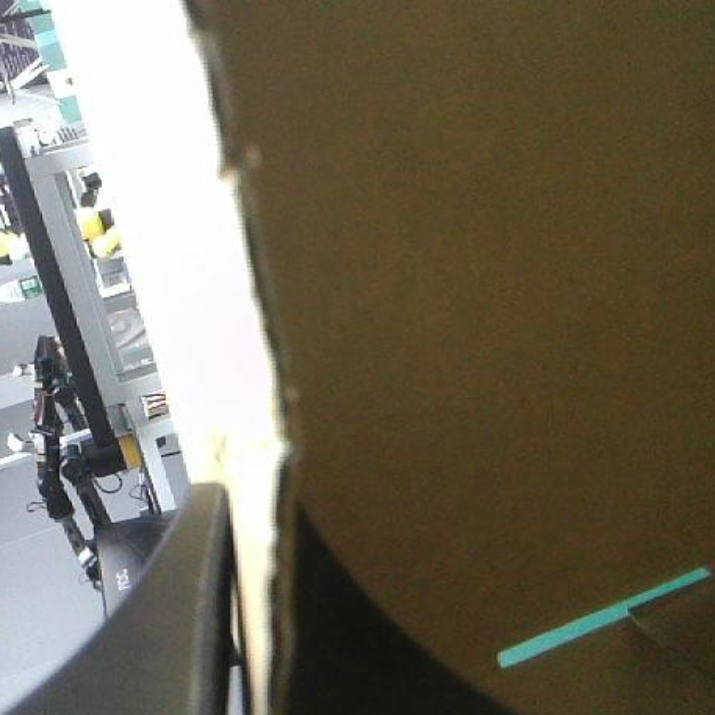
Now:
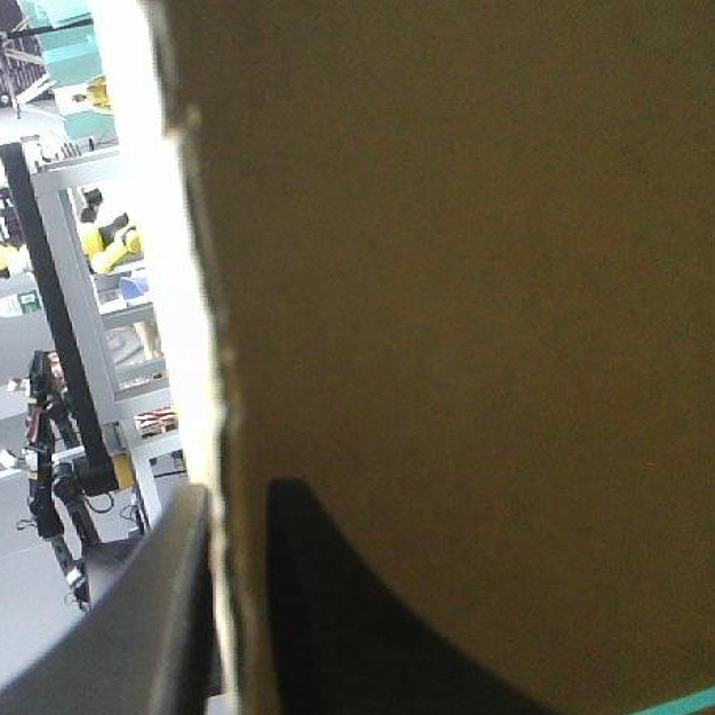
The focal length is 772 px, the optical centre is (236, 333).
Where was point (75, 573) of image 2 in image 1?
[87, 553]
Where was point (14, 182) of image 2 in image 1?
[10, 168]
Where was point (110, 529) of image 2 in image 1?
[120, 509]
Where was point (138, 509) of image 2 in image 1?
[147, 488]
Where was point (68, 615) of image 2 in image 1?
[82, 595]
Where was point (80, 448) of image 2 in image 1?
[87, 430]
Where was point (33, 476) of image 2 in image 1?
[41, 459]
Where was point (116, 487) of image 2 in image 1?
[124, 467]
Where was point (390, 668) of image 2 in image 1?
on the gripper
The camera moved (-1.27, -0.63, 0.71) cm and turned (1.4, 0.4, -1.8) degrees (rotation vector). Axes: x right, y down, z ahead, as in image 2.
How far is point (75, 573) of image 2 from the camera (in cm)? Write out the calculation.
Same point in image 1: (87, 553)
Lens distortion: small
Without the rotation = (87, 553) rotated by (-1.4, -0.4, 1.8) degrees = (73, 569)
Disparity in y = 569 - 573 = -4 px, too small to triangulate
Depth by eye ≈ 211.6 cm
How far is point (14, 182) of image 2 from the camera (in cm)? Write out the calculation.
Same point in image 1: (10, 168)
Lens distortion: small
Without the rotation = (10, 168) rotated by (-1.4, -0.4, 1.8) degrees = (10, 180)
Disparity in x = 10 - 14 = -4 px, too small to triangulate
Depth by eye ≈ 183.5 cm
